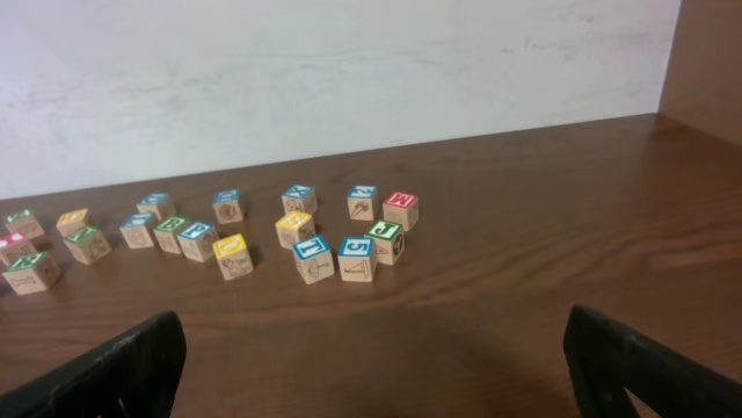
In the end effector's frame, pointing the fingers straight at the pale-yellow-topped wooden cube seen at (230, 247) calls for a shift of 14 cm left and 12 cm down.
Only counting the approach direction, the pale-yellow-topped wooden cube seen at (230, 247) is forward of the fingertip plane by 25 cm.
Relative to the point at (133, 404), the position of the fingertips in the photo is higher.
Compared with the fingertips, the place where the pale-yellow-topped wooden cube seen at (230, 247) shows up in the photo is higher.
